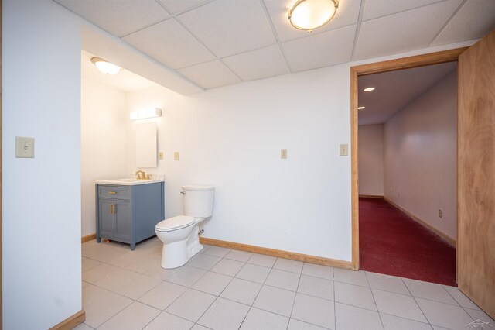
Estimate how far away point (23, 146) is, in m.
1.062
